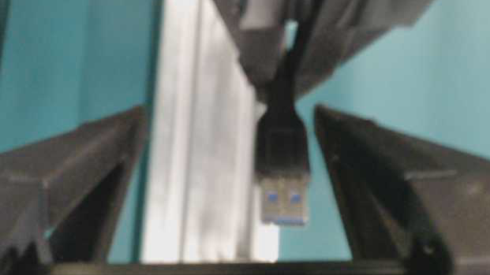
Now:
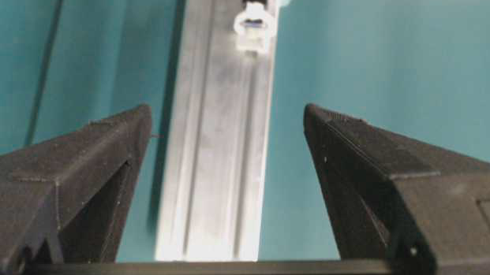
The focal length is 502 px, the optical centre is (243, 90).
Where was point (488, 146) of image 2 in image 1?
out of view
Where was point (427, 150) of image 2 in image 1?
on the gripper
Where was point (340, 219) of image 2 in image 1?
on the gripper
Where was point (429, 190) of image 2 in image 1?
on the gripper
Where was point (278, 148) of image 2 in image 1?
out of view
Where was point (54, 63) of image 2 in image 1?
out of view
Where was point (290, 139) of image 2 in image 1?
out of view
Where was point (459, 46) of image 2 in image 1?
out of view
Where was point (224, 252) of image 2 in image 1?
out of view
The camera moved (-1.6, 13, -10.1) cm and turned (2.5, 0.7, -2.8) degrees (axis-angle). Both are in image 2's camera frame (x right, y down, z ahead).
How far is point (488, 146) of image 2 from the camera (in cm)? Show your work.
Same point in image 1: out of view, so can't triangulate
Depth by eye ≈ 33.9 cm
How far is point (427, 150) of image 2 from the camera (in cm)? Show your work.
Same point in image 1: it moves with the camera, so can't triangulate
Depth by eye ≈ 10.0 cm
